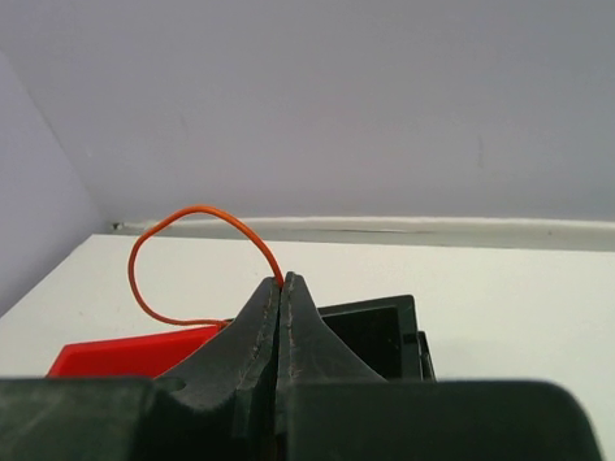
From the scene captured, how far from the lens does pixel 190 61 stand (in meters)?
0.498

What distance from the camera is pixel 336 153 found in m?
0.497

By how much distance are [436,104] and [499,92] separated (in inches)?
1.99

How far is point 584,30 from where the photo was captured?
34.0 cm

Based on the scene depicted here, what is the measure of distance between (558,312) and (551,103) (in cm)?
15.3

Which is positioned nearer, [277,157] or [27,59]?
[277,157]

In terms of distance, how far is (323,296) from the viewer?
0.436 m

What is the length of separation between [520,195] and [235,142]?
0.285 metres

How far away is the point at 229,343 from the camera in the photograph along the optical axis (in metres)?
0.095

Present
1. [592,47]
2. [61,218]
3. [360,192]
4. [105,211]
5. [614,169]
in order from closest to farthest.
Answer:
[592,47] < [614,169] < [360,192] < [61,218] < [105,211]

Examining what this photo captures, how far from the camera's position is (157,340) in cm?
34.7

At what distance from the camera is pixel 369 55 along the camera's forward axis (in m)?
0.416

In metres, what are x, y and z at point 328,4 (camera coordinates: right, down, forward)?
(0.017, -0.179, 0.404)

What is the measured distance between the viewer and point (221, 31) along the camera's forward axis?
0.462m

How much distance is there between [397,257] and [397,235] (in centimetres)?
4.7

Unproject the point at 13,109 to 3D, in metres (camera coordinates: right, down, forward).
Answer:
(-0.345, -0.142, 0.593)

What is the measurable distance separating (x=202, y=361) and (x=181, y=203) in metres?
0.584

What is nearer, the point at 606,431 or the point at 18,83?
the point at 606,431

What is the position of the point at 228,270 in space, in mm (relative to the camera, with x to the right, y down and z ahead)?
(-78, 40, 510)

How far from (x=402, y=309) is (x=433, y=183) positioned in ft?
0.687

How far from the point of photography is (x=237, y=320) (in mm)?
108

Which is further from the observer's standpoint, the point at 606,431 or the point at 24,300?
the point at 24,300

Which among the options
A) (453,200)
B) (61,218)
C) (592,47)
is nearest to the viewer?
(592,47)
